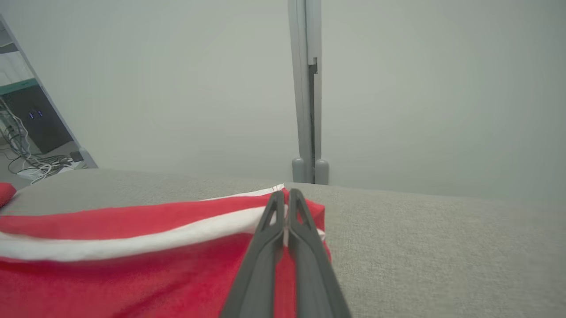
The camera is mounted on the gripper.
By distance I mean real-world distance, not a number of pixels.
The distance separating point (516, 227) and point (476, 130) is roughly 34 centimeters.
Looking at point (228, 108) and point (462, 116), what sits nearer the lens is point (462, 116).
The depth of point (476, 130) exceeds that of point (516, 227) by 24 centimeters.
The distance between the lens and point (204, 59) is 57 centimeters.
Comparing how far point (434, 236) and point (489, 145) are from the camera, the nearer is point (434, 236).
